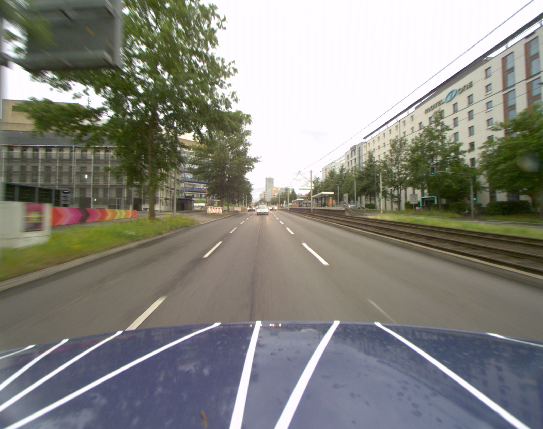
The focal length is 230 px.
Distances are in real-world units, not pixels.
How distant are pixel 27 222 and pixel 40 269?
2.57 m

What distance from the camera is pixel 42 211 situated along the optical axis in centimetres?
717

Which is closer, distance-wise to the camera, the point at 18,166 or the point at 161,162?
the point at 161,162

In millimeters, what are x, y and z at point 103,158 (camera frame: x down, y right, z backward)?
(-8815, -26862, -34973)

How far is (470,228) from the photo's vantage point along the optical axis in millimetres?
14008

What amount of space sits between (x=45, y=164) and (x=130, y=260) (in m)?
42.2

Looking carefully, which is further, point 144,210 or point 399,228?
point 144,210

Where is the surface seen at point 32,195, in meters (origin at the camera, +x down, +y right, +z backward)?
(-1.50, -19.29, -17.49)

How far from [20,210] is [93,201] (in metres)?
30.4

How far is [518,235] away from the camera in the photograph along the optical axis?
11455 mm

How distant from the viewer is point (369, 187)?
5402cm

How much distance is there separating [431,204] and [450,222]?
37.0 metres

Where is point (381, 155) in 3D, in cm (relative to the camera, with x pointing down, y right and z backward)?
(-1708, 3123, -6779)

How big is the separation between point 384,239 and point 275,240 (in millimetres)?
4866

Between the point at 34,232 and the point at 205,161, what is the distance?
27.3 meters

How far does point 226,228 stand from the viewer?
625 inches

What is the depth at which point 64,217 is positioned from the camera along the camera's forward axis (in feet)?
43.6

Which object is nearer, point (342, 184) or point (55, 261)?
point (55, 261)

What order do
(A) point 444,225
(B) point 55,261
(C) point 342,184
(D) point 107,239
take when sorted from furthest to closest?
(C) point 342,184 → (A) point 444,225 → (D) point 107,239 → (B) point 55,261

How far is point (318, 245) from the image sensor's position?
362 inches

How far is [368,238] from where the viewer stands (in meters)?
10.1

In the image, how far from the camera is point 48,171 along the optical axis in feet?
109

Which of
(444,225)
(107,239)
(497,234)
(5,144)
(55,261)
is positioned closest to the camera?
(55,261)
